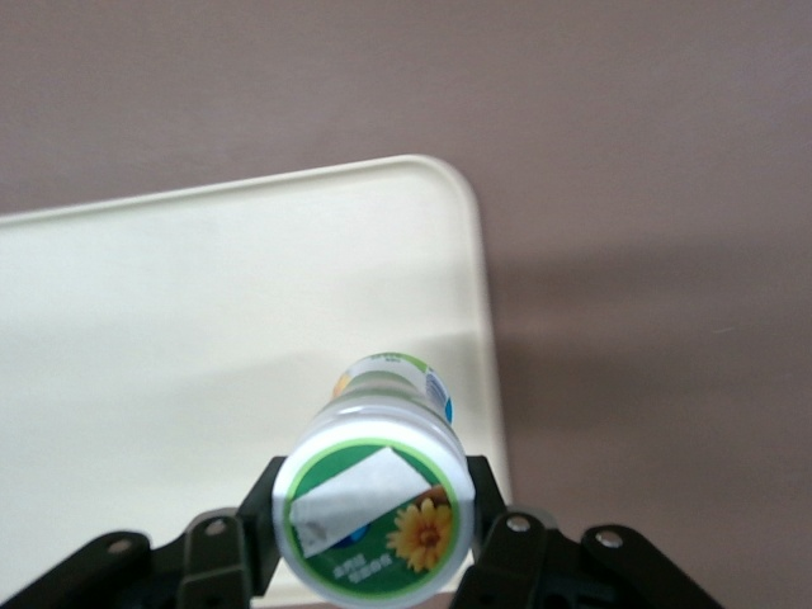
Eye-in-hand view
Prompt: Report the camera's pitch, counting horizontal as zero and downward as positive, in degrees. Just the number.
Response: 78

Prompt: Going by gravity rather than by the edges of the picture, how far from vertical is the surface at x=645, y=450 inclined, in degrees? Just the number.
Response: 90

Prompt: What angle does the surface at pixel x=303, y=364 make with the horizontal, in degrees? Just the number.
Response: 0

